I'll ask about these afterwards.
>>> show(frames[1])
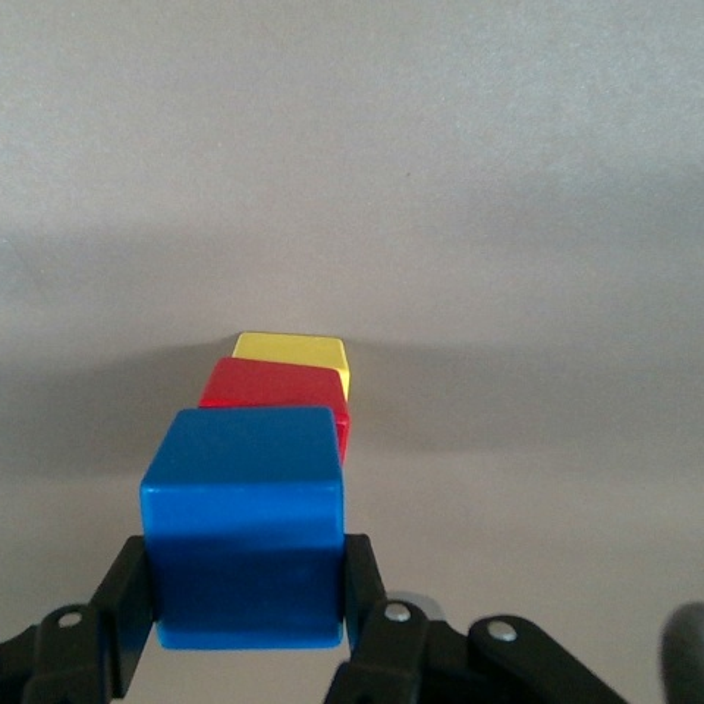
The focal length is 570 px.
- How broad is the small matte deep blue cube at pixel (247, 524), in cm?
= 5.0
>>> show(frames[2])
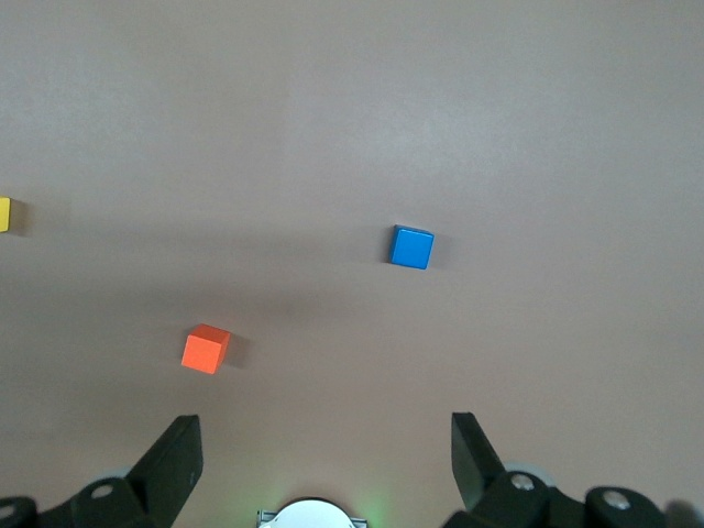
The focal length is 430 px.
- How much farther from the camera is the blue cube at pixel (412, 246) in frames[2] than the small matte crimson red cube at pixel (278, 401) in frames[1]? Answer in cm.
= 39.0
